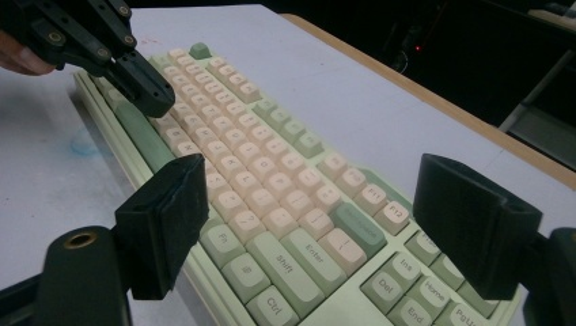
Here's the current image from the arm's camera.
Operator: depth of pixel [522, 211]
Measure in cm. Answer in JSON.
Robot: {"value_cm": 6.5}
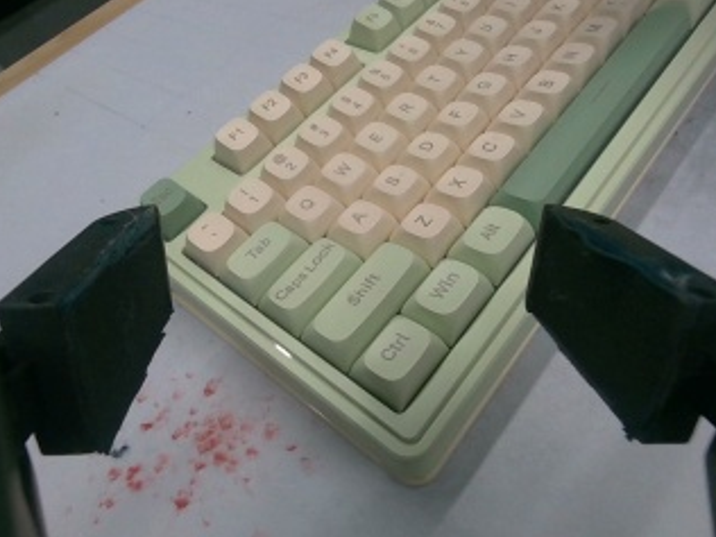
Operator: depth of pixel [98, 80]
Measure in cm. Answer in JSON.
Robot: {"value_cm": 32.0}
